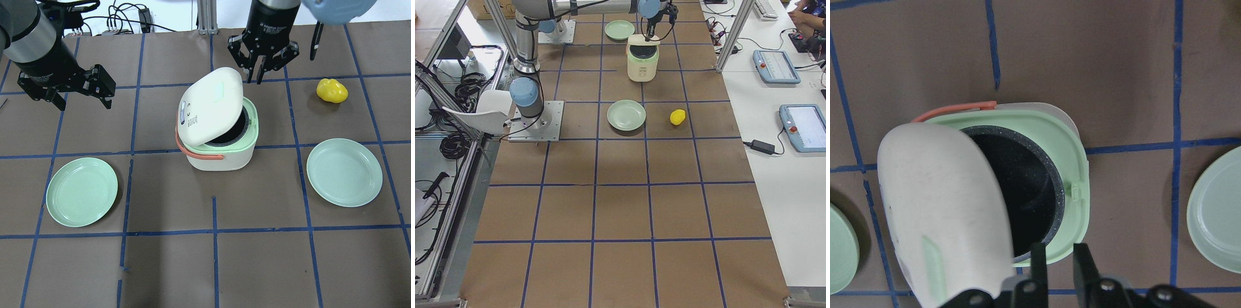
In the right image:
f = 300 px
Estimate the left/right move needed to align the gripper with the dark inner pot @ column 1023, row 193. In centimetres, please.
Left: 3.0 cm

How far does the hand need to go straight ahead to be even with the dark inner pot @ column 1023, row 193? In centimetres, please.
21.2 cm

